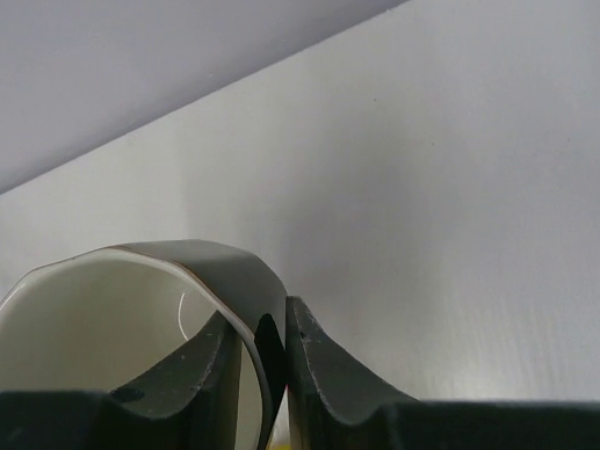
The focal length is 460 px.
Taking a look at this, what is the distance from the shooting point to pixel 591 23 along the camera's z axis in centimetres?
19.9

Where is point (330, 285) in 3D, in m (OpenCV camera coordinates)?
(0.016, 0.033, 0.246)

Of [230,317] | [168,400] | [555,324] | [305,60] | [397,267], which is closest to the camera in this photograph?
[168,400]

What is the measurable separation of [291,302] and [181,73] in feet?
0.68

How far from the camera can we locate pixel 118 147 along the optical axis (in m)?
0.33

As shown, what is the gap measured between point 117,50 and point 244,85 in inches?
2.90

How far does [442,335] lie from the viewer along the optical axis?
8.59 inches

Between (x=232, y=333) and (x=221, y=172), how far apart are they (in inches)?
7.37

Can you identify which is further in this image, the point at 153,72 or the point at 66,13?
the point at 153,72

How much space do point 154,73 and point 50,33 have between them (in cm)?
6.7

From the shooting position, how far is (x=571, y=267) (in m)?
0.20

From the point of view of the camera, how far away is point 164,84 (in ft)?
0.97

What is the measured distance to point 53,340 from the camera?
0.14 metres

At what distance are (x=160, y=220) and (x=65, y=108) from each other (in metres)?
0.10

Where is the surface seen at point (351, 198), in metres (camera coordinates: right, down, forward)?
(0.027, -0.014, 0.243)

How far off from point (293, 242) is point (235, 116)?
88mm

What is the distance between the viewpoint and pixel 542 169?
0.20 m

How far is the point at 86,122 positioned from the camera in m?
0.32

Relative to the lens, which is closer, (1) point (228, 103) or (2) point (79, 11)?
(2) point (79, 11)

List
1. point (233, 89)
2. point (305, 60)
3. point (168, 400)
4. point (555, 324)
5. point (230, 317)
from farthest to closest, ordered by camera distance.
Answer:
point (233, 89), point (305, 60), point (555, 324), point (230, 317), point (168, 400)

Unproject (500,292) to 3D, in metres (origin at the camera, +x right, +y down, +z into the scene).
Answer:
(0.090, 0.031, 0.208)

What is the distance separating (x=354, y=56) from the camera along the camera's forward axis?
247mm
